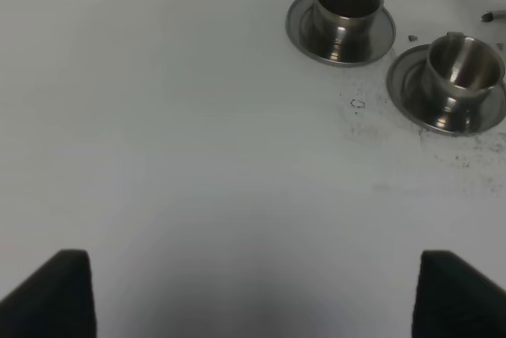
Operator: Give the lateral move that would center the gripper on the cup near column 463, row 70. Use centimetres.
Robot: 17.1 right
Operator: How far is the cup near column 463, row 70 beyond where the jaws currently end, along the gripper axis in centimetres? Just the number.
Robot: 34.5
